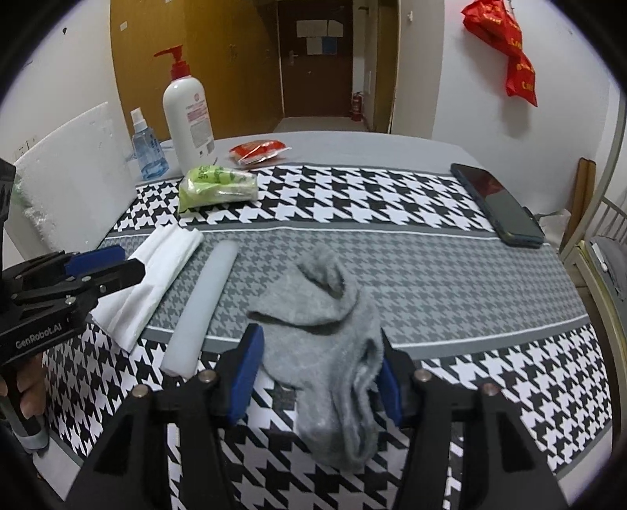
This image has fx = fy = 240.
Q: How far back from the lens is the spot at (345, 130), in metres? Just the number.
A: 2.703
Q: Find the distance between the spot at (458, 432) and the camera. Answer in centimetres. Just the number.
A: 9.3
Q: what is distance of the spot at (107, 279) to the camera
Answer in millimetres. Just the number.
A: 111
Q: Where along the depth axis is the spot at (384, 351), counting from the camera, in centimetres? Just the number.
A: 9.8
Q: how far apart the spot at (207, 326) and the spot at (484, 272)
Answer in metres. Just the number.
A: 0.220
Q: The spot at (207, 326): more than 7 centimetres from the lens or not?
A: Yep
